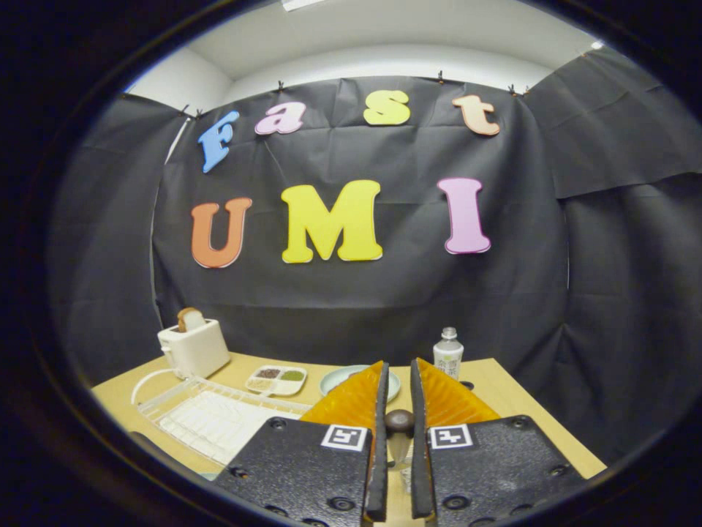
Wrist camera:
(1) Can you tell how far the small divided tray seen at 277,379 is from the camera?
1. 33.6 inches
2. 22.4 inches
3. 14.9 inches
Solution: 2
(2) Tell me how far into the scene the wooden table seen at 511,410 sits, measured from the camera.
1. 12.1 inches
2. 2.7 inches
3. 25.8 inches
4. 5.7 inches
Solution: 1
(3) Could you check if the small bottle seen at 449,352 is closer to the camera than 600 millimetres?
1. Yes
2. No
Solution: 1
